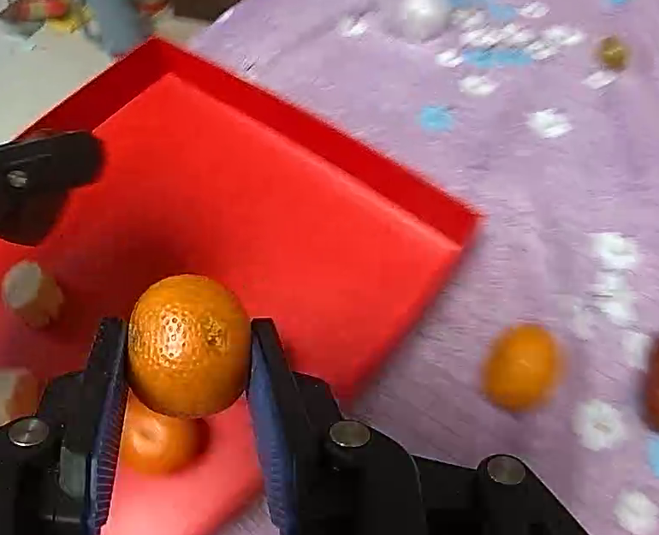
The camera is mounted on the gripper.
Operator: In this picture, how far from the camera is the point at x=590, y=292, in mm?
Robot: Close to 246 millimetres.
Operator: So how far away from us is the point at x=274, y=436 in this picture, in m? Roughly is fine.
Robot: I'd estimate 0.09 metres.
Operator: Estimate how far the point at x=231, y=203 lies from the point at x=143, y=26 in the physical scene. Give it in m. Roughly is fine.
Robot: Around 1.63 metres, point to point.
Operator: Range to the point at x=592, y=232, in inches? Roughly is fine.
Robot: 10 inches, roughly.
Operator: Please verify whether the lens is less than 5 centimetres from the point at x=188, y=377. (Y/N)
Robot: N
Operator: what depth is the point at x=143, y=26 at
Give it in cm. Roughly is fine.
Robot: That's 159 centimetres.
